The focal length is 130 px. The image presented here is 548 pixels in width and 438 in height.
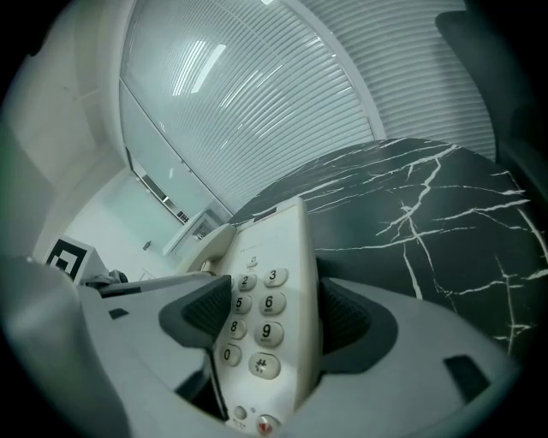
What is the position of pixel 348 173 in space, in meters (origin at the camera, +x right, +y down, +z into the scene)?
(0.161, -0.096, 0.255)

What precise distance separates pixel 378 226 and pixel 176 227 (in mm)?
2861

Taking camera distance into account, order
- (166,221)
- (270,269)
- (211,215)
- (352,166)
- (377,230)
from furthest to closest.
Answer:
1. (166,221)
2. (211,215)
3. (352,166)
4. (377,230)
5. (270,269)

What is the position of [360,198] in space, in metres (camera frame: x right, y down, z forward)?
(0.136, -0.030, 0.182)

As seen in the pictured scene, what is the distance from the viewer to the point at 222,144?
1.965ft

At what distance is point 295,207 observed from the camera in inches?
4.54

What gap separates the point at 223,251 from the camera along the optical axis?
0.489 ft

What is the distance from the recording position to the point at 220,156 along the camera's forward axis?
666mm

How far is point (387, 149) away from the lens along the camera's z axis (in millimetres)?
223

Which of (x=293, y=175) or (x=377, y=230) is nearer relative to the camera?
(x=377, y=230)

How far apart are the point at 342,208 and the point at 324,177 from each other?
0.142m

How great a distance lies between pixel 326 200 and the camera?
0.763ft

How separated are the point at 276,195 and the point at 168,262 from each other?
265.0cm

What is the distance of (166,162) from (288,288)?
1.395 metres

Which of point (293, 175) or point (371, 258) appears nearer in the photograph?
point (371, 258)

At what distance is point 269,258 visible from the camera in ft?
0.327

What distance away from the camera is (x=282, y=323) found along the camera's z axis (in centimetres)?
6.1

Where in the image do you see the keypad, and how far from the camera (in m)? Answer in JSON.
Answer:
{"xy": [256, 324], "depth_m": 0.068}
